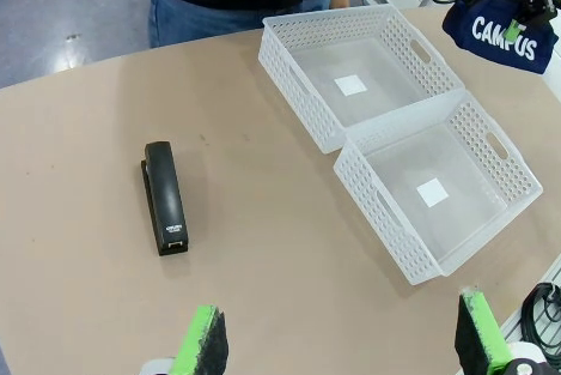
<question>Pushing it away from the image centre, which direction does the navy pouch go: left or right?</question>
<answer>Right</answer>
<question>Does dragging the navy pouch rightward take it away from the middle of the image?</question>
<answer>Yes</answer>
